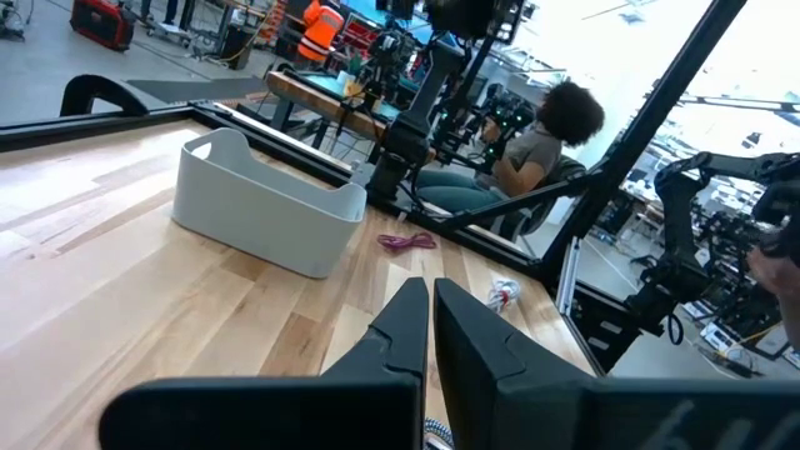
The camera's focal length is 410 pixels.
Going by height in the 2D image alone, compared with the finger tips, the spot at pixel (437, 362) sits lower.
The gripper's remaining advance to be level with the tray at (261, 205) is 304 millimetres.
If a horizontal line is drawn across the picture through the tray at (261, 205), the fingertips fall below it.
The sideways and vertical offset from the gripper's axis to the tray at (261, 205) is 157 millimetres to the left and 66 millimetres down.
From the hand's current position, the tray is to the left.
